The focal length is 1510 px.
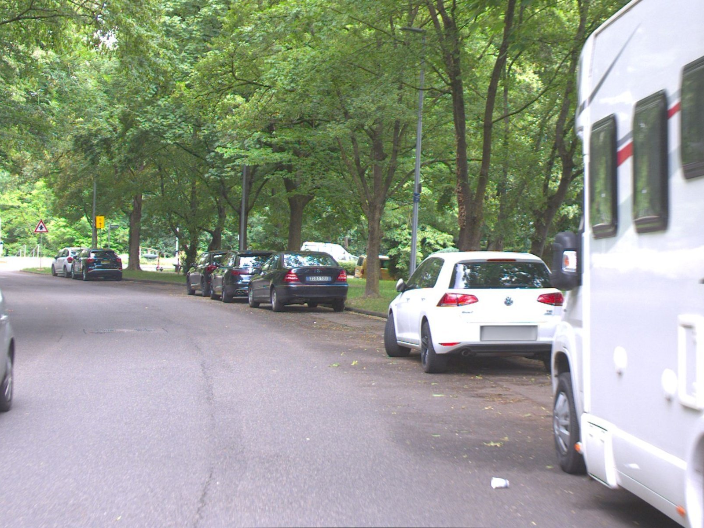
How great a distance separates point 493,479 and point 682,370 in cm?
338

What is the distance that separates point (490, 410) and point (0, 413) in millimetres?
4497

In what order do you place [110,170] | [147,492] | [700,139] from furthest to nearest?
1. [110,170]
2. [147,492]
3. [700,139]

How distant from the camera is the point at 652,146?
7.21 meters

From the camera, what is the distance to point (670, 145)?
725 centimetres

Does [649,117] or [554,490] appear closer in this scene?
[649,117]

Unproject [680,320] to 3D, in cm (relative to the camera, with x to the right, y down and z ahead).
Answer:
(148, 25, 678)

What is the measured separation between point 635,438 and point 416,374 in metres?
10.4

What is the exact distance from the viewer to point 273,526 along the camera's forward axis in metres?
8.21

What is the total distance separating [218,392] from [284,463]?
524 centimetres

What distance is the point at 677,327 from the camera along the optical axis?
674 cm

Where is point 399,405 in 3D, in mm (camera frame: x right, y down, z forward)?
(455, 1343, 14421)

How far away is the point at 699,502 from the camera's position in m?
6.35

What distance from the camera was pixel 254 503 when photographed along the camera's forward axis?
8.96 metres

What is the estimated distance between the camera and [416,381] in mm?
17078

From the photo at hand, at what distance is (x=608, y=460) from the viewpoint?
8.19 metres

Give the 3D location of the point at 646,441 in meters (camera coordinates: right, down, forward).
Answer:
(1.47, 0.87, 7.50)

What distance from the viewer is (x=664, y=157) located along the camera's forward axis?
712 cm

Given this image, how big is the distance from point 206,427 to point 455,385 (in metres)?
4.72

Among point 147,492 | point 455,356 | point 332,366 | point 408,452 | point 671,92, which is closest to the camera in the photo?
point 671,92

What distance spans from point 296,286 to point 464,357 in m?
16.5

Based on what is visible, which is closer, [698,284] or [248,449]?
[698,284]

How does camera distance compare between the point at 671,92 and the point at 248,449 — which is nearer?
the point at 671,92
